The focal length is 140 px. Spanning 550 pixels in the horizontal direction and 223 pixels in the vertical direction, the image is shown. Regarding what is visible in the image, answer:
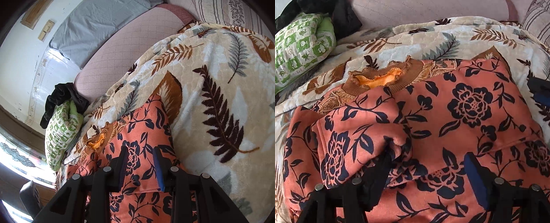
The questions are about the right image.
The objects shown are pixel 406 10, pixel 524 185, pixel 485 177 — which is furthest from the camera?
pixel 406 10

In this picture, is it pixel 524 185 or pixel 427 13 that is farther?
pixel 427 13

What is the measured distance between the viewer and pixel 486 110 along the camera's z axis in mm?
184

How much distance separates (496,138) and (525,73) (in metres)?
0.213

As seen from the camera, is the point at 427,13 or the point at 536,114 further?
the point at 427,13

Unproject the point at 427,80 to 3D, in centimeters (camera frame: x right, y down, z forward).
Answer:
(2.4, -5.2, 22.4)

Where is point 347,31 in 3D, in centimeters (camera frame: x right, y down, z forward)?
(-21.4, -25.9, 34.5)

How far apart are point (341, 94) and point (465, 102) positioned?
0.222 m

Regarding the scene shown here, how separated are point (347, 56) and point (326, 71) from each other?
0.249ft

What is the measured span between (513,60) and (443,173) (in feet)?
1.124

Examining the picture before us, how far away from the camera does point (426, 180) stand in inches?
5.66

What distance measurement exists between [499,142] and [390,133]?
14.5cm

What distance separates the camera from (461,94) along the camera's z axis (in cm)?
20.3

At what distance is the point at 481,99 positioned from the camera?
0.629ft

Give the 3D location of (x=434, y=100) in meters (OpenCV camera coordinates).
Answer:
(0.033, -0.016, 0.204)

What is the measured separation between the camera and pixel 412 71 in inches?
10.00

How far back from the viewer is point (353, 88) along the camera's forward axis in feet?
0.788

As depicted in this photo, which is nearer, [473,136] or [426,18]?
[473,136]

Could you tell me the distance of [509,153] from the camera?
0.146 metres

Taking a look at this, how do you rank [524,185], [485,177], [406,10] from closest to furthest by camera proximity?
[485,177] → [524,185] → [406,10]

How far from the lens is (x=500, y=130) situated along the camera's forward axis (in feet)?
0.537

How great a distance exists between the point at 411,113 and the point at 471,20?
43.3 cm

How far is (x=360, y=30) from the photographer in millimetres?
361
